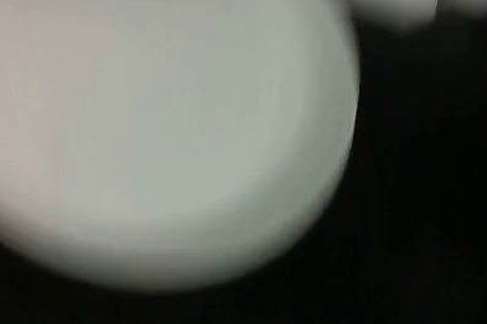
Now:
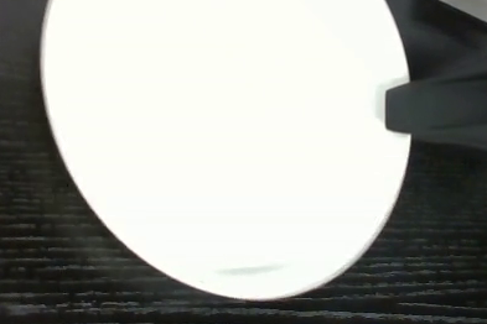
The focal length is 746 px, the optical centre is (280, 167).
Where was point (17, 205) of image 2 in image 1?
out of view
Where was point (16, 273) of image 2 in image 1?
out of view
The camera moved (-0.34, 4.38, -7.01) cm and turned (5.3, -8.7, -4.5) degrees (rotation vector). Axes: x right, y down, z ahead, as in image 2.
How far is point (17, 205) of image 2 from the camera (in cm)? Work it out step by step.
Match in image 1: out of view, so can't triangulate
Estimated depth ≈ 32.8 cm
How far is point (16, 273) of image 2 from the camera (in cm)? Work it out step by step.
Match in image 1: out of view, so can't triangulate
Estimated depth ≈ 32.1 cm
